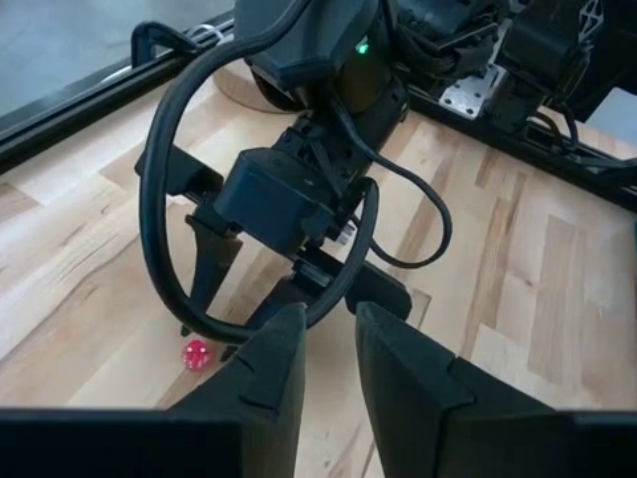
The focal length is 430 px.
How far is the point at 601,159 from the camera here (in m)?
0.549

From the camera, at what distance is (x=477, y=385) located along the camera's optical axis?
66mm

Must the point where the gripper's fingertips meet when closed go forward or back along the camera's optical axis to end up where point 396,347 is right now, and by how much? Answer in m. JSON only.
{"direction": "back", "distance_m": 0.029}

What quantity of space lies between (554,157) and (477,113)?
10.7cm

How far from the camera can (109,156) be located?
0.388m

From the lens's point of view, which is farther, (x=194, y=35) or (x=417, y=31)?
(x=194, y=35)

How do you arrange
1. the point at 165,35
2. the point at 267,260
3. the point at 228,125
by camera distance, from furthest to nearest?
the point at 165,35
the point at 228,125
the point at 267,260

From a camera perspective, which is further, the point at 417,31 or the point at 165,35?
the point at 165,35

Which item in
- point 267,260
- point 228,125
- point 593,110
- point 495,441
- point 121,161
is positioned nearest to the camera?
point 495,441

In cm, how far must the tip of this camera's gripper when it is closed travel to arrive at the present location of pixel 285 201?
10.1

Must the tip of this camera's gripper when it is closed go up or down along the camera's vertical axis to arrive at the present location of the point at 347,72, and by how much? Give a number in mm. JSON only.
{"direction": "up", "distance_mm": 101}

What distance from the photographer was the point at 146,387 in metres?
0.265

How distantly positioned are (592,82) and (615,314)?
552mm

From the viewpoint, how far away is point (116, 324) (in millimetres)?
286

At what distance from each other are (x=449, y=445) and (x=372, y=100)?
0.212 metres

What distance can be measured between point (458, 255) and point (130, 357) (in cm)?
29.6

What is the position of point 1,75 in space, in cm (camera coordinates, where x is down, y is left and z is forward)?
(-74.1, 143.0, 185.1)

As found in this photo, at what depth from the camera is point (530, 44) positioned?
0.463 meters

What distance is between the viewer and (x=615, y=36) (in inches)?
28.54

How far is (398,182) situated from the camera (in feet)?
1.525

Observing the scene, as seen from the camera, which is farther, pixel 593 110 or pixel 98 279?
pixel 593 110

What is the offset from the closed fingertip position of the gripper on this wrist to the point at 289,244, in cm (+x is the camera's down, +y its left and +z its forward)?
(-1.7, 1.8, 9.6)

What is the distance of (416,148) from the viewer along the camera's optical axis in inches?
20.30

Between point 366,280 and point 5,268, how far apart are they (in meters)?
0.254

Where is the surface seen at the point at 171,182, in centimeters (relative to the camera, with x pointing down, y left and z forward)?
(-3.4, 8.9, 25.6)

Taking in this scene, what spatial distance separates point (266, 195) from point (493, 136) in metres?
0.439

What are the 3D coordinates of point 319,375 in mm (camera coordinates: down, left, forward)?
(95, 0, 299)
